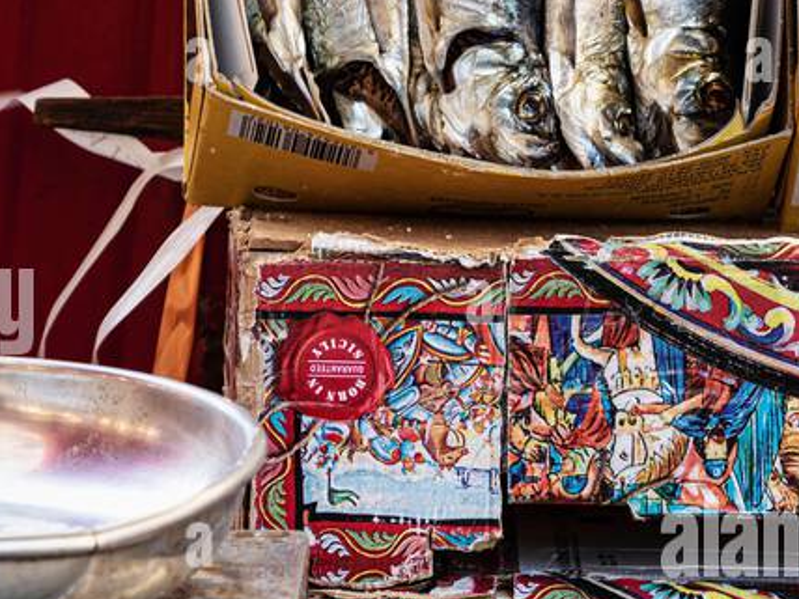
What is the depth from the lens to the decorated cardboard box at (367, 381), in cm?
203.5
